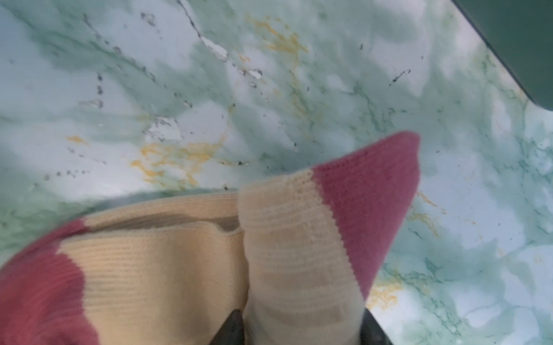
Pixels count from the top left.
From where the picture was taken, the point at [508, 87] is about 139 mm away.
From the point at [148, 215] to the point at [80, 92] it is 46 mm.
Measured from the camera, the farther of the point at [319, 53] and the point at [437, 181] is the point at [437, 181].
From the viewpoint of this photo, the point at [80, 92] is 93 mm away.
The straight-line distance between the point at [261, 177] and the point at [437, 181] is 102 mm.
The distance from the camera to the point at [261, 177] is 110 mm.
